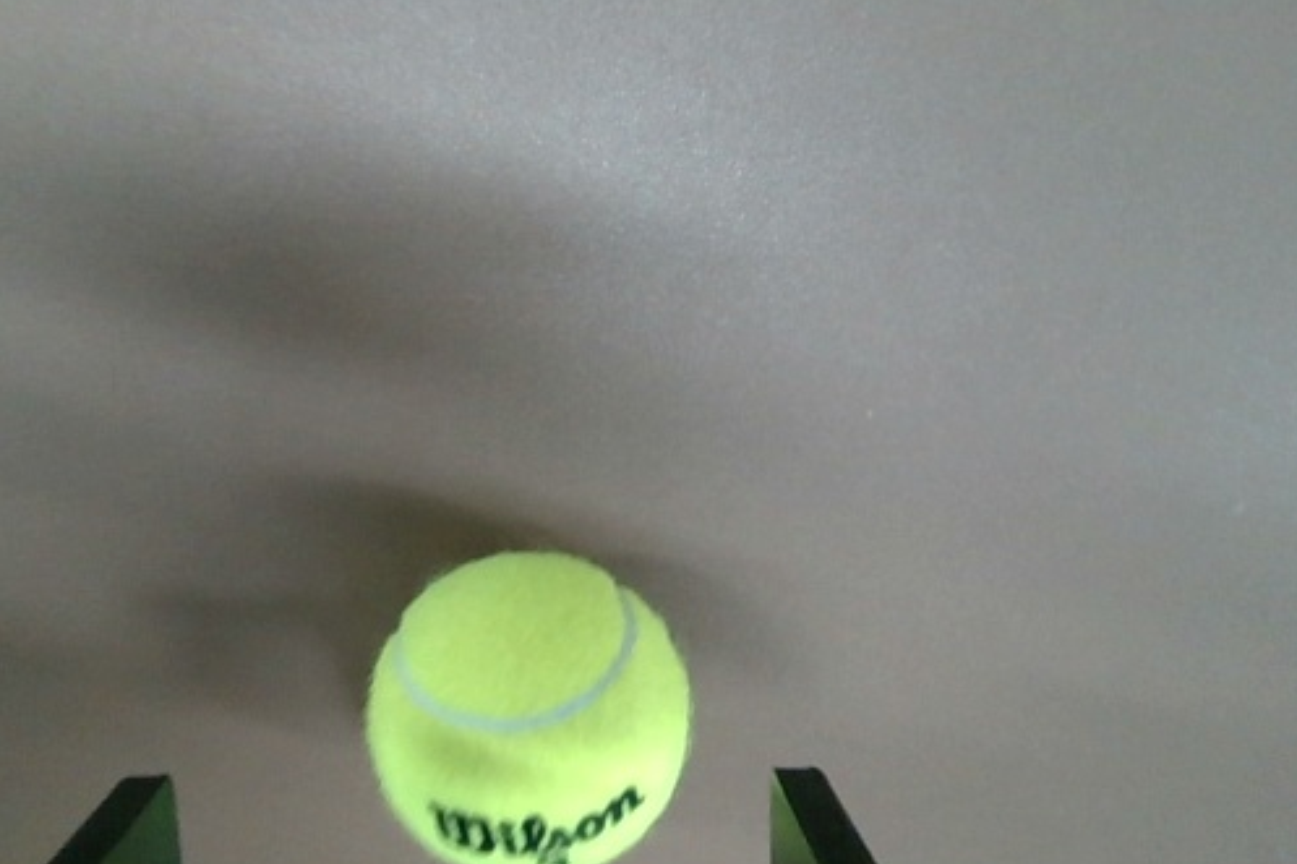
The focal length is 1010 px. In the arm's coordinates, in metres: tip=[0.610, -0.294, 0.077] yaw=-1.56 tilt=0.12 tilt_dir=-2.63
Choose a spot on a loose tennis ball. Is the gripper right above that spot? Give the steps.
Loose tennis ball: pixel (531, 716)
Spot straight below the gripper: (476, 728)
Gap right in the picture ≈ 0.010 m
Gap up in the picture ≈ 0.002 m
Picture right, in the arm's axes = (cos(yaw), sin(yaw)) = (cos(-1.56), sin(-1.56)) = (0.011, -1.000)
Picture up, in the arm's axes = (-sin(yaw), cos(yaw)) = (1.000, 0.011)
Move = gap right * picture right + gap up * picture up = 0.010 * (0.011, -1.000) + 0.002 * (1.000, 0.011) = (0.002, -0.010) m
Target = tip + move = (0.610, -0.294) + (0.002, -0.010) = (0.612, -0.304) m
Distance to move = sqrt(0.002^2 + (-0.010)^2) = 0.010 m
Lined up (within 0.02 m)? 0.010 < 0.02, so yes
